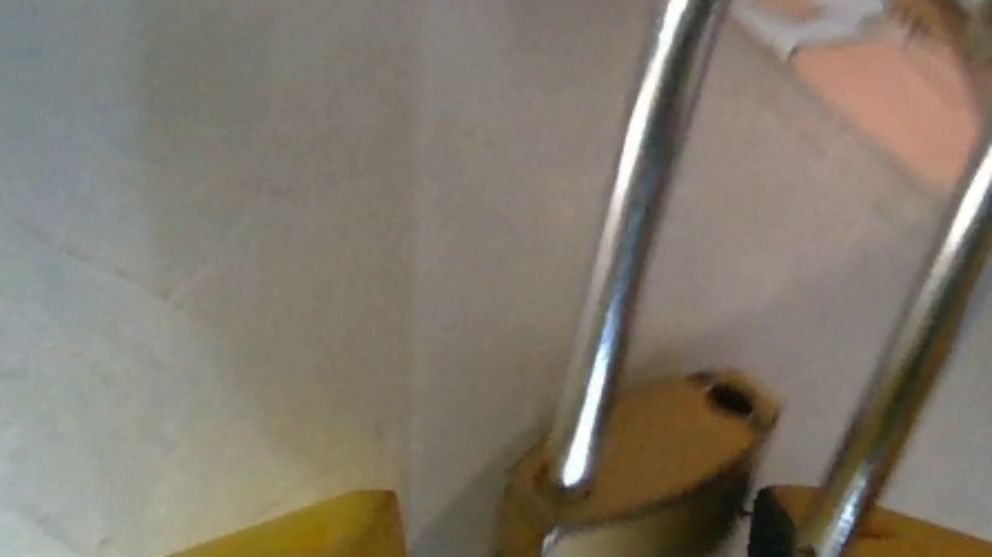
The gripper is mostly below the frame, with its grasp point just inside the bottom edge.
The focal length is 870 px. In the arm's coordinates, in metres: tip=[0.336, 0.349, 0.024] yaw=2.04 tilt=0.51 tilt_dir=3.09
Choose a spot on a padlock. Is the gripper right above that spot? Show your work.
Padlock: at (629, 529)
Where the gripper would land: (578, 538)
Gap right in the image: about 0.000 m
Gap up in the image: about 0.008 m
Image right, in the arm's axes = (cos(yaw), sin(yaw)) = (cos(2.04), sin(2.04)) = (-0.452, 0.892)
Image up, in the arm's axes = (-sin(yaw), cos(yaw)) = (-0.892, -0.452)
Move = gap right * image right + gap up * image up = 0.000 * (-0.452, 0.892) + 0.008 * (-0.892, -0.452) = (-0.007, -0.004) m
Goal = tip + move = (0.336, 0.349) + (-0.007, -0.004) = (0.329, 0.345) m
Length of the move = sqrt((-0.007)^2 + (-0.004)^2) = 0.008 m
Lined up (within 0.02 m)? 0.008 < 0.02, so yes
